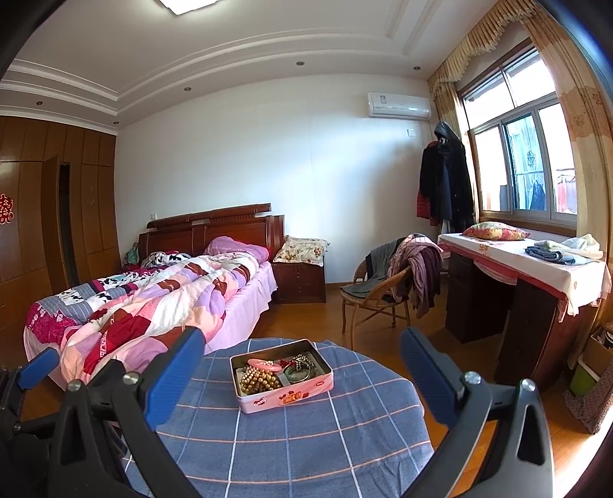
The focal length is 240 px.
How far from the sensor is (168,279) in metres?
1.42

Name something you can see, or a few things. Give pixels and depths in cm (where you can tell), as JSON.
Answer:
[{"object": "ceiling lamp", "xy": [188, 4]}, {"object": "covered desk", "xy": [509, 276]}, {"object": "rattan chair", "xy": [376, 299], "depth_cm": 128.2}, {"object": "curtained window", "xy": [525, 157]}, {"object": "nightstand", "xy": [301, 279], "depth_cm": 234.4}, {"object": "wooden floor", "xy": [306, 318], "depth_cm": 209.1}]

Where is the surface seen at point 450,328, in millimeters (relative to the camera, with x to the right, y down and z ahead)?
(1158, 513, 1480)

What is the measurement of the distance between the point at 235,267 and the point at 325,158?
162.0 cm

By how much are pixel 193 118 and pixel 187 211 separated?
1.29 metres

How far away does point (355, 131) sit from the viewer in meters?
2.38

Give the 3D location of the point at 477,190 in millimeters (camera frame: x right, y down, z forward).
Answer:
(1976, -792, 1961)

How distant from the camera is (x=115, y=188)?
2.74 meters

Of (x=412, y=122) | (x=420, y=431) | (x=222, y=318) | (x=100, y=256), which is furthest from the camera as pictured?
(x=100, y=256)

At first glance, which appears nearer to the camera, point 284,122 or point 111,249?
point 284,122

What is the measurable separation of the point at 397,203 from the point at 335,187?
744 millimetres

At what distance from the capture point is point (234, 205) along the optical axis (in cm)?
264.2

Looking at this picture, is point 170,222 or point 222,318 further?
point 170,222

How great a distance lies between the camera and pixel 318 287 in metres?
2.35

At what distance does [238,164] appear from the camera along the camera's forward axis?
2.56 meters

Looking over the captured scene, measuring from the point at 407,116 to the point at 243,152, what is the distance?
2044 mm

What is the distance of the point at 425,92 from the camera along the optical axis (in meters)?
2.14

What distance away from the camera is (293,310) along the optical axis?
7.436 feet
